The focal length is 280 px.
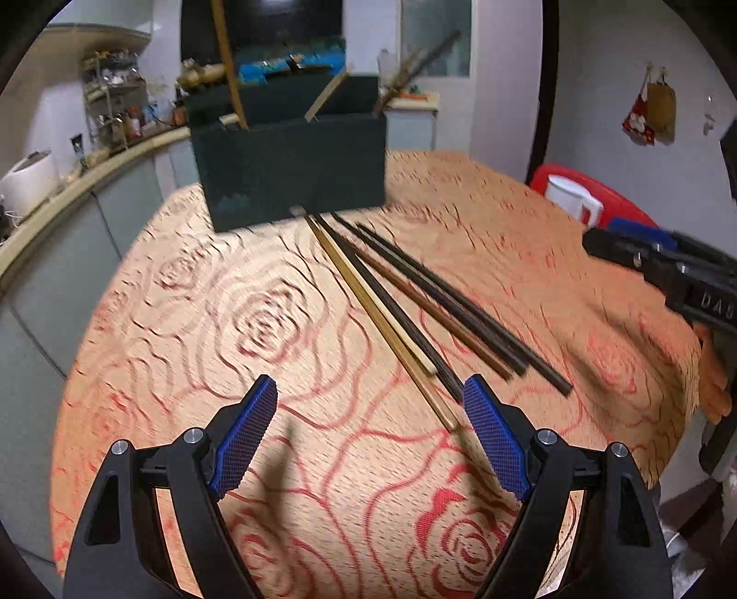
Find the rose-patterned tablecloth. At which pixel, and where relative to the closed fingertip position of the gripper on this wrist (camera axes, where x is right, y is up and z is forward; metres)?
(258,322), offset (-0.077, 0.023, 0.060)

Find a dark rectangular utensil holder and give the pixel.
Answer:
(290, 166)

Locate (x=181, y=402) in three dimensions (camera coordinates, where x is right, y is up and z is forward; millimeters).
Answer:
(-114, -59, 139)

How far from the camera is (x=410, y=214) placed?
31.4 cm

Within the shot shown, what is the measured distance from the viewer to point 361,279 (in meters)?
0.224

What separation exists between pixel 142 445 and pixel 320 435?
11.4 cm

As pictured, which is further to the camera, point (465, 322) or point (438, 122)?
point (438, 122)

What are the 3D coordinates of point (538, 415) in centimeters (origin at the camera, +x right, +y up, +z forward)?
(10.0, -6.4, 13.5)

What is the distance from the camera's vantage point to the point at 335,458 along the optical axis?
4.88 inches

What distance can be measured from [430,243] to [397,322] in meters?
0.115

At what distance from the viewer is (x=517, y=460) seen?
0.208 ft

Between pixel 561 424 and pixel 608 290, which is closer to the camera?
pixel 561 424

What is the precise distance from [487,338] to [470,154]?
37.13 inches

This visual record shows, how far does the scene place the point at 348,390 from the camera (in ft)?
0.502

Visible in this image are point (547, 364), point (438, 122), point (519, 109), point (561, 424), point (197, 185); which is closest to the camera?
point (561, 424)

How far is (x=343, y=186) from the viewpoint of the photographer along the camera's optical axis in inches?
11.67

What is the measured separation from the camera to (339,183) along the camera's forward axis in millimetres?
292

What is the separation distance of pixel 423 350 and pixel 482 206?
0.270 metres

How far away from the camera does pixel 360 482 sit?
11.5cm
